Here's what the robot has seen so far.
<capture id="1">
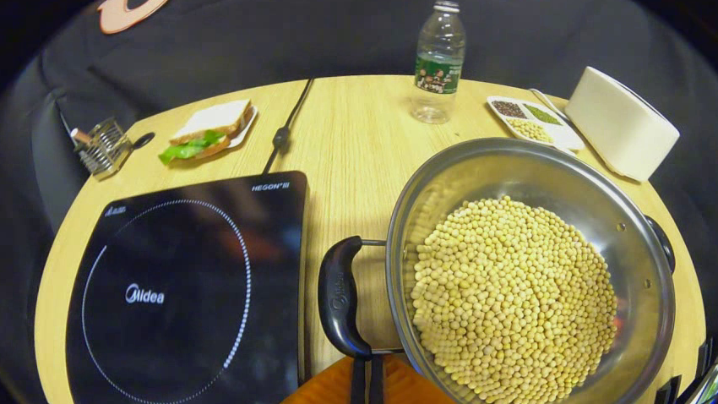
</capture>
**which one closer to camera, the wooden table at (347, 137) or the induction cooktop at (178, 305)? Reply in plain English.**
Of the wooden table at (347, 137) and the induction cooktop at (178, 305), the lower depth value goes to the induction cooktop.

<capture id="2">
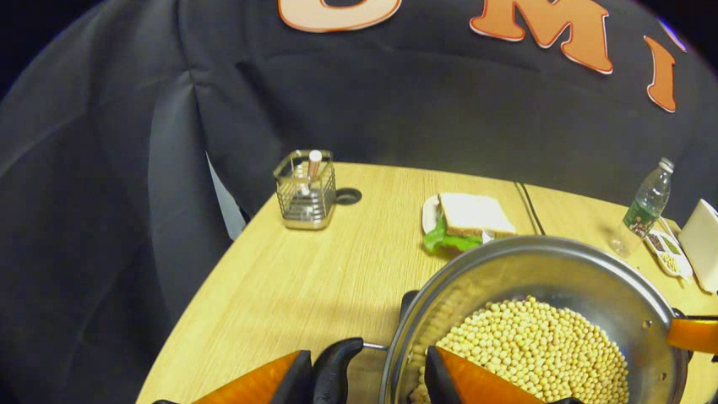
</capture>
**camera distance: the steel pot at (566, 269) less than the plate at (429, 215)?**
Yes.

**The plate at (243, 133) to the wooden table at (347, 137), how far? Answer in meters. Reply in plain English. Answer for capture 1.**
The wooden table at (347, 137) lies at a distance from the plate at (243, 133) of about 0.145 m.

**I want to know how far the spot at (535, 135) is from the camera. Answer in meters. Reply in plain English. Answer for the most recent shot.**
Along the camera's viewing axis, the spot at (535, 135) is 0.482 m out.

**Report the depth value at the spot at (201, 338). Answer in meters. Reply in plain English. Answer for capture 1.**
From the lens, the spot at (201, 338) is about 0.127 m away.

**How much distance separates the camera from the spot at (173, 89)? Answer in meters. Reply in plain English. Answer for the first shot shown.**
From the lens, the spot at (173, 89) is about 0.488 m away.

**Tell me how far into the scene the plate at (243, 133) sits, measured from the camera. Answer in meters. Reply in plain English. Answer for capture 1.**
The scene depth at the plate at (243, 133) is 0.339 m.

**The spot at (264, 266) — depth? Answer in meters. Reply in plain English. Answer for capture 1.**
In camera coordinates, the spot at (264, 266) has a depth of 0.165 m.

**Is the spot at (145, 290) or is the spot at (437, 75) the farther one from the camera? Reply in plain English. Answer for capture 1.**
Seen from the camera, of the spot at (145, 290) and the spot at (437, 75) the further one is the spot at (437, 75).

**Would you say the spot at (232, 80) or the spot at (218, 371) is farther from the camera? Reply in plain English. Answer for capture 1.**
Checking the spot at (232, 80) against the spot at (218, 371), the farther from the camera turns out to be the spot at (232, 80).

